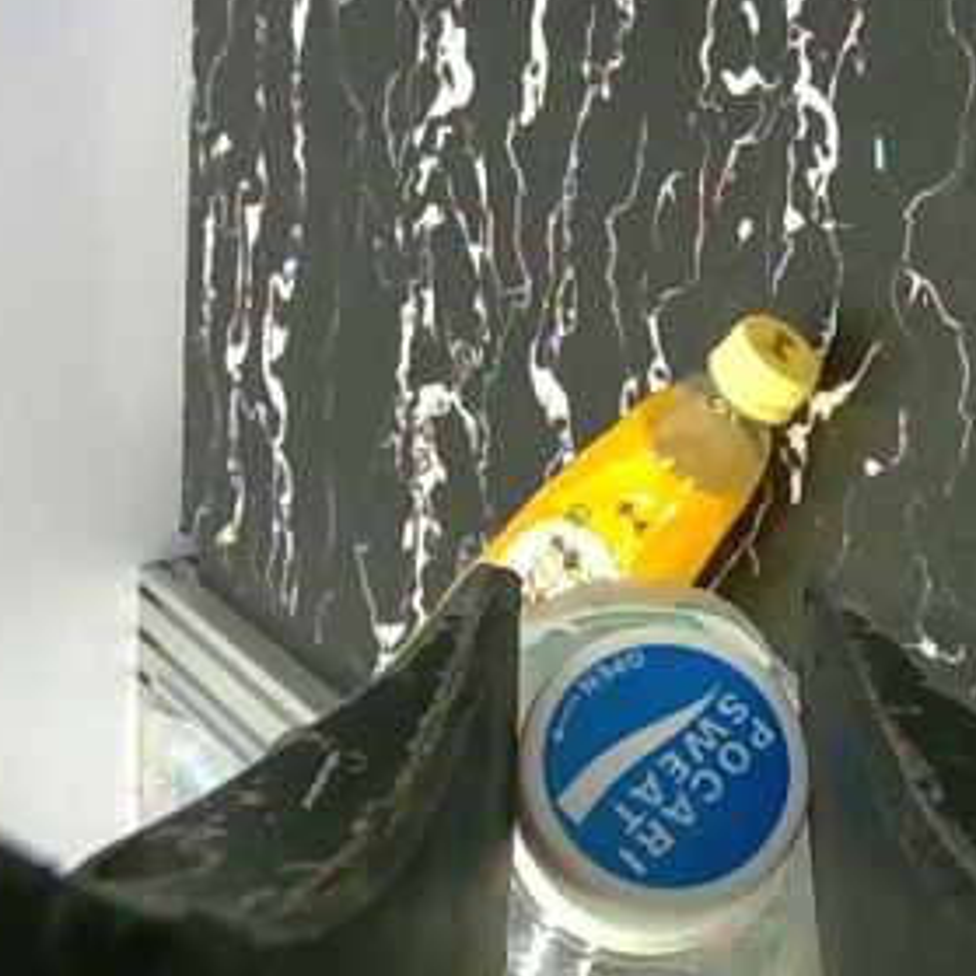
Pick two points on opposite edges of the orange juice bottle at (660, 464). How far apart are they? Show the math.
Actual size ≈ 5.0 cm
Edge pixels: (621, 421), (727, 537)
Apparent size = √((727 - 621)² + (537 - 421)²) = 157 px
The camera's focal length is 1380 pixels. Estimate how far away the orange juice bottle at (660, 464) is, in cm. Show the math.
Depth = focal length · actual size / apparent size = 1380 · 5.0 / 157 = 43.9 cm
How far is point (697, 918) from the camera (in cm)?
12.7
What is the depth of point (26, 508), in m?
0.781
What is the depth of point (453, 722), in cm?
10.1
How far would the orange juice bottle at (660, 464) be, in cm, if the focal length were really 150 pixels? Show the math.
Depth = focal length · actual size / apparent size = 150 · 5.0 / 157 = 4.8 cm
